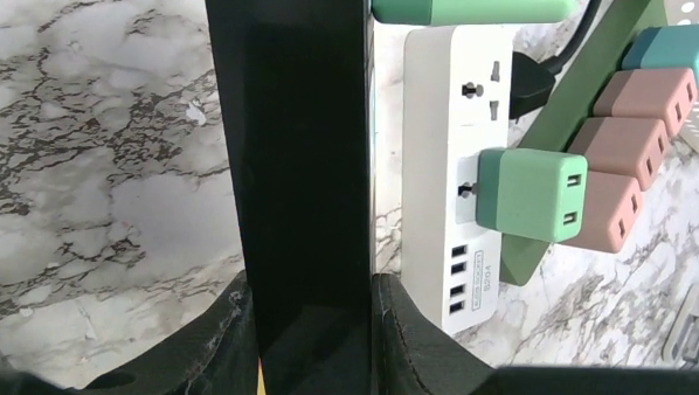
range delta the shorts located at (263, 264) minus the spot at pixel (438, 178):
No shorts in view.
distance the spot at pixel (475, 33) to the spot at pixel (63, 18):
176 mm.
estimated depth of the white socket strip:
250 mm.
